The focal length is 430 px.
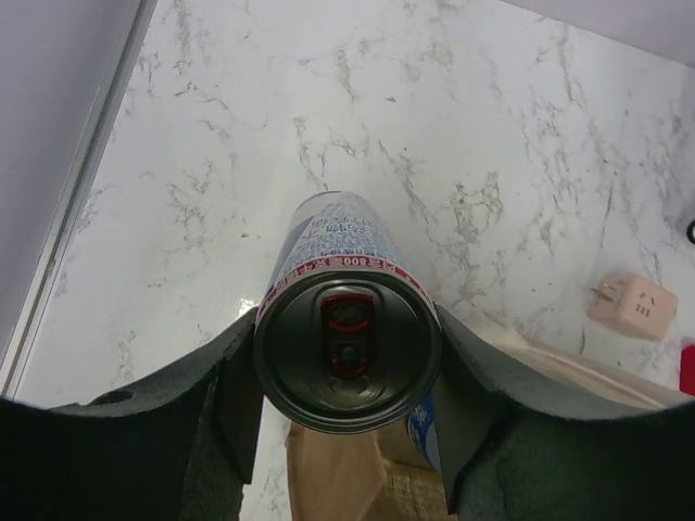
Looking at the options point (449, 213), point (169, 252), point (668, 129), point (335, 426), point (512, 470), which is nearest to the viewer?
point (512, 470)

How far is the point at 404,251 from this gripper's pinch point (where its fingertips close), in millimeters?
346

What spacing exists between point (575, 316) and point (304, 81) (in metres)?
0.422

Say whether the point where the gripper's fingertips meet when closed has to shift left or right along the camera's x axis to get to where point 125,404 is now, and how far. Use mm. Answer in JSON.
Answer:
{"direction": "left", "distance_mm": 35}

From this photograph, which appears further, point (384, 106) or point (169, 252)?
point (384, 106)

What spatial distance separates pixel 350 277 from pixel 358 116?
42.3 centimetres

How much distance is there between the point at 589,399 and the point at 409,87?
19.49 inches

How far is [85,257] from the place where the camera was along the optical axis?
0.449 metres

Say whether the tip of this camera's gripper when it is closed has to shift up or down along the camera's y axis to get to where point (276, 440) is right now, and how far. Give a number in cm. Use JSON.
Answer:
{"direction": "down", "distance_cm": 17.3}

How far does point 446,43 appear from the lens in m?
0.516

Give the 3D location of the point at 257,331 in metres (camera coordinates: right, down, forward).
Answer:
(-0.026, 0.019, 0.114)

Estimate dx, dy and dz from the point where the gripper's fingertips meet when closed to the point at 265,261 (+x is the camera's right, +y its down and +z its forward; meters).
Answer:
(-0.096, -0.020, 0.321)

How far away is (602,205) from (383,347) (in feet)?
1.681

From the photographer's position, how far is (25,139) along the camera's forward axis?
41.8cm

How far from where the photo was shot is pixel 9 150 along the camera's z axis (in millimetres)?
402

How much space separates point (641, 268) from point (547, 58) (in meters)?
0.287

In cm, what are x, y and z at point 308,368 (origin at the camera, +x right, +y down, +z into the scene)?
(-1.2, 2.9, 11.5)

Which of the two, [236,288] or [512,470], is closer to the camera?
[512,470]

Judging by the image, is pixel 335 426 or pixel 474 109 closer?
pixel 335 426

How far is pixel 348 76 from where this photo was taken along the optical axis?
0.499m

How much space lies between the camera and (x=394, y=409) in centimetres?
11.8

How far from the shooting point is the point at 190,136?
0.472m

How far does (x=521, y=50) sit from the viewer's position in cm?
52.7

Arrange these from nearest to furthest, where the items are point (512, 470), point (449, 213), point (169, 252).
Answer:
point (512, 470) < point (169, 252) < point (449, 213)

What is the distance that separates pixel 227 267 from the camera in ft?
1.525

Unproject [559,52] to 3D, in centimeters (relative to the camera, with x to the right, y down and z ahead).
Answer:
(26.0, -26.5, 53.2)

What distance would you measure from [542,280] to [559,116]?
20.6cm
